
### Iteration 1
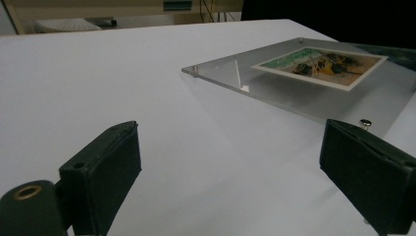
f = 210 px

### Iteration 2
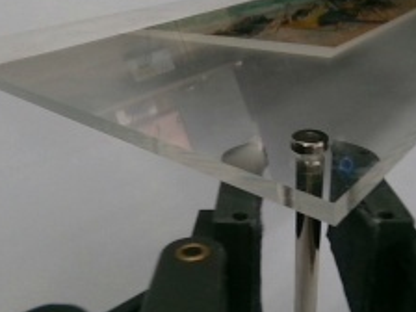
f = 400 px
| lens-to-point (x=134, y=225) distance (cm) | 16.0 |
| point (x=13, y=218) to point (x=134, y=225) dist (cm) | 4.4 |
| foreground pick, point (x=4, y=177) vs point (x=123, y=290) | point (x=123, y=290) |
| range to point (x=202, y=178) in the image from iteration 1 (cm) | 18.2 |
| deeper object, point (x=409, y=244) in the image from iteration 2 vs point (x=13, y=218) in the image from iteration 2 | point (x=13, y=218) in the image from iteration 2 |
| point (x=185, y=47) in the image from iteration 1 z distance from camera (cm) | 38.5 |
